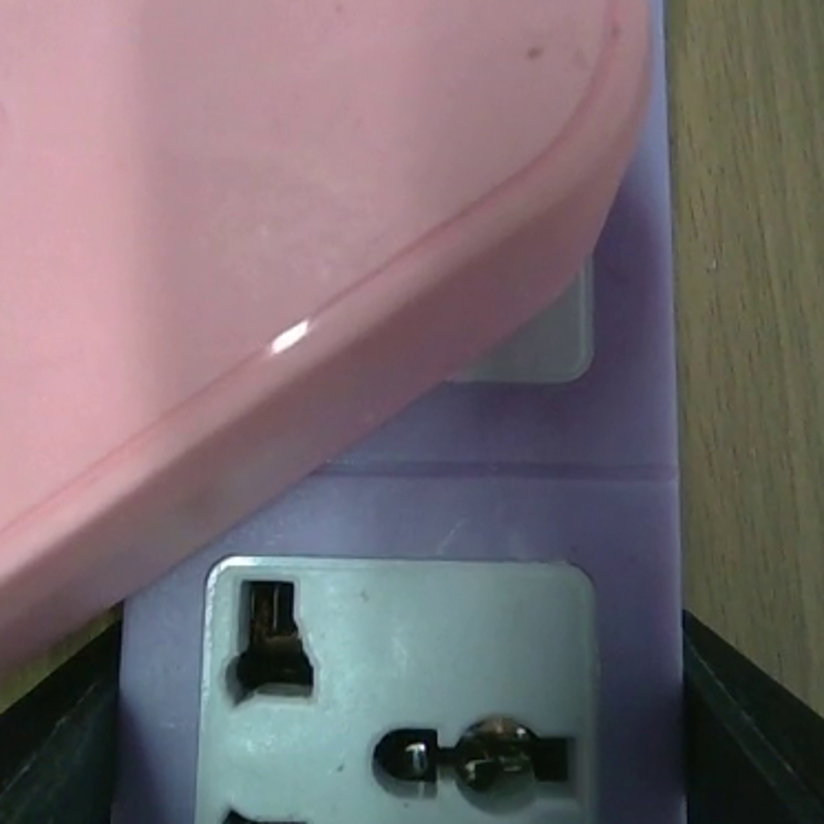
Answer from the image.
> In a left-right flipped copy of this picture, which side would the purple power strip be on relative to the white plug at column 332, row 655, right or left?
left
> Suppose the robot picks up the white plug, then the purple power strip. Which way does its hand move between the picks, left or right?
right
